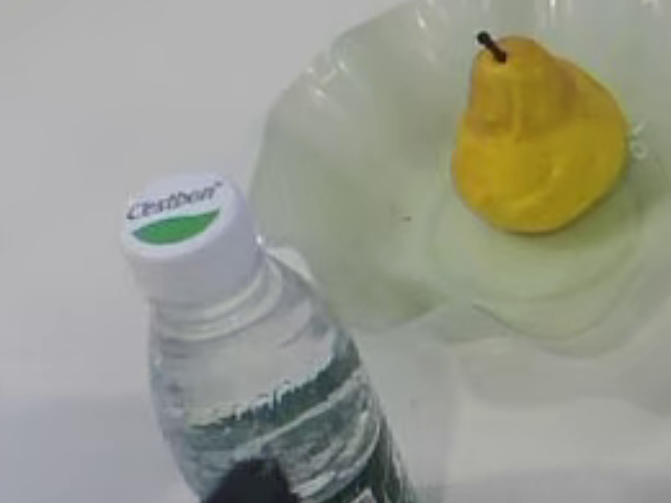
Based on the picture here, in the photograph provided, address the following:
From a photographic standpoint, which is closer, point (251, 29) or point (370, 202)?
point (370, 202)

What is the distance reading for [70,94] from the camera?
0.698 metres

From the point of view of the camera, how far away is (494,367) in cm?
48.8

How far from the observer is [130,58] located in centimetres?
70.7

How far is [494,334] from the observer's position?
19.59 inches

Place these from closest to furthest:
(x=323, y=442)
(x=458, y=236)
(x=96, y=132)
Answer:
(x=323, y=442) < (x=458, y=236) < (x=96, y=132)

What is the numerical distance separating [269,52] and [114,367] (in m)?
0.209

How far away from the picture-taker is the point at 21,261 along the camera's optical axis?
0.610 metres

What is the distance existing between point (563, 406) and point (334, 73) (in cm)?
18.6

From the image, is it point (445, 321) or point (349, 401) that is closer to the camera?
point (349, 401)

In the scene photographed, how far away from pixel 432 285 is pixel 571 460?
0.106m

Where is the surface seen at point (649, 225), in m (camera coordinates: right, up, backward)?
(0.130, 0.011, -0.513)

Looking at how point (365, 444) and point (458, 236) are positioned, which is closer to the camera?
point (365, 444)

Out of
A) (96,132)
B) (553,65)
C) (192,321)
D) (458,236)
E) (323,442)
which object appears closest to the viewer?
(192,321)

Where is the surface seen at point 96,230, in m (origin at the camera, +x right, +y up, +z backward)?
(-0.110, 0.010, -0.610)

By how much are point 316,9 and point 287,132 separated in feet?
0.570

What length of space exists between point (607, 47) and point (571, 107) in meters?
0.080

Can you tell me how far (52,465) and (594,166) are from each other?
0.243 metres

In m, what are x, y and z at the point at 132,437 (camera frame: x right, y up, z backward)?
(-0.078, -0.073, -0.515)

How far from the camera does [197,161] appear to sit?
2.060 feet

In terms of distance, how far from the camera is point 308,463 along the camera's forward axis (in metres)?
0.357

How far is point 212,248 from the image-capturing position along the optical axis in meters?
0.315

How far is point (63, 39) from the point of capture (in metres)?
0.738
